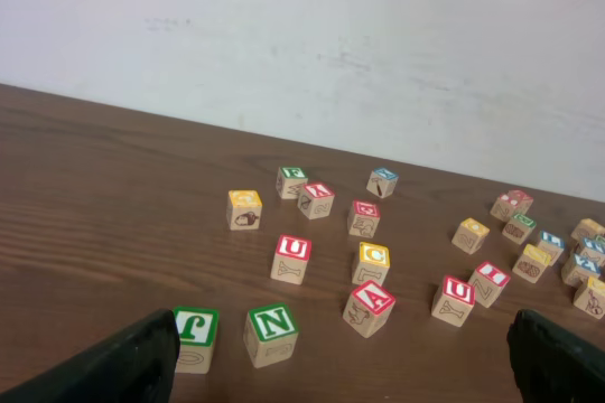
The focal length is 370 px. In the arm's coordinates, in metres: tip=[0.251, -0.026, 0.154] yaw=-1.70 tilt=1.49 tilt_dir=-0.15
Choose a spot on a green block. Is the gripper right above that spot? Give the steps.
Green block: pixel (272, 318)
Where the gripper would land: below the picture
Error right in the picture: about -0.014 m
Error up in the picture: about 0.117 m
Picture right, in the arm's axes = (cos(yaw), sin(yaw)) = (cos(-1.70), sin(-1.70)) = (-0.129, -0.992)
Picture up, in the arm's axes = (-sin(yaw), cos(yaw)) = (0.992, -0.129)
Move = error right * picture right + error up * picture up = -0.014 * (-0.129, -0.992) + 0.117 * (0.992, -0.129) = (0.118, -0.001) m
New position = tip + move = (0.251, -0.026) + (0.118, -0.001) = (0.369, -0.027) m
Distance to move = sqrt(0.118^2 + (-0.001)^2) = 0.118 m
Lined up (within 0.02 m)? 0.118 >= 0.02, so no
